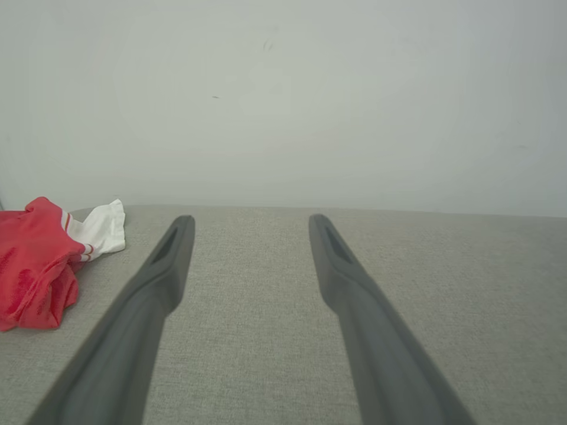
[request] distance from camera to pixel x=344, y=22? (in metres) Reply in plain English.
[reply] 0.524 m from the camera.
[request] How far away from the viewer does pixel x=354, y=82 sit? (in metres) Reply in plain English.
[reply] That's 0.569 m.
[request] Between pixel x=346, y=405 and pixel x=550, y=234, which is further from where the shot was taken? Reply in plain English.
[reply] Pixel x=550, y=234 is the more distant one.
[request] What's the distance to pixel x=521, y=281 from the camera position? (in metres) Reply in plain English.
[reply] Roughly 0.324 m.
